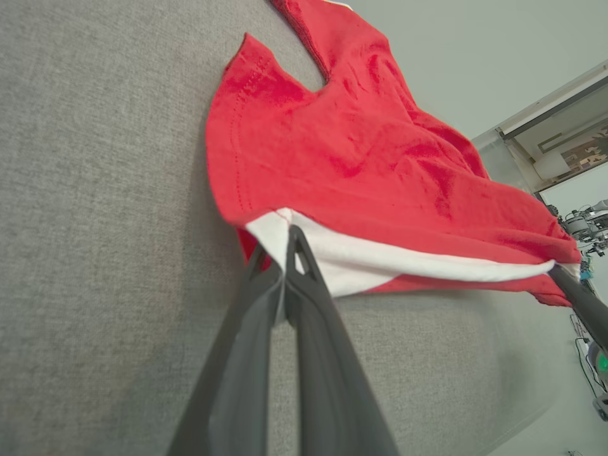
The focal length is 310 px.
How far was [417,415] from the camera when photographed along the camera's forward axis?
0.603 feet

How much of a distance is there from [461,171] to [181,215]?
234 millimetres

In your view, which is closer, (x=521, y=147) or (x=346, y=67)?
(x=346, y=67)

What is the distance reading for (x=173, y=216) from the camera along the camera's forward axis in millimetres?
112

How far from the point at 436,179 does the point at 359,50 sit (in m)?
0.141

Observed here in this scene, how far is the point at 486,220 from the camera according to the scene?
10.02 inches

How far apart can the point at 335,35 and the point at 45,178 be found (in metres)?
0.272

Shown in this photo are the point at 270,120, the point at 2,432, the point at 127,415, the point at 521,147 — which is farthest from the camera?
the point at 521,147

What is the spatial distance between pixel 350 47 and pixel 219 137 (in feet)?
0.646

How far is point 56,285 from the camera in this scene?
81 millimetres

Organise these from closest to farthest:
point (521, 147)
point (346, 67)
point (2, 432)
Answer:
point (2, 432)
point (346, 67)
point (521, 147)

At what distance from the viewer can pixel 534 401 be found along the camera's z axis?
335 mm

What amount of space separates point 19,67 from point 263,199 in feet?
0.333

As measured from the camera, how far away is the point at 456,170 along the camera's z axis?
26.2 cm

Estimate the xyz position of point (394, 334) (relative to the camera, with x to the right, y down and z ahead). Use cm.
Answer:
(5.2, 6.1, 18.5)

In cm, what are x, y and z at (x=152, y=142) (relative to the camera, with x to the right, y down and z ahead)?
(-5.9, -3.4, 11.5)

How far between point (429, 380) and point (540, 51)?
105.7 centimetres

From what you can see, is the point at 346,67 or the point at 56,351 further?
the point at 346,67

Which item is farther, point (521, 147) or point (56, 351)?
point (521, 147)

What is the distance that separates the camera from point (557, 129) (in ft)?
12.574

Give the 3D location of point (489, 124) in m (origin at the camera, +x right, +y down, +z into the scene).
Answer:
(0.649, -0.364, 1.123)

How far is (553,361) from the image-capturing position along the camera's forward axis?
405 millimetres

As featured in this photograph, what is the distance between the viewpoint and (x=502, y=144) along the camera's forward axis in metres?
3.907
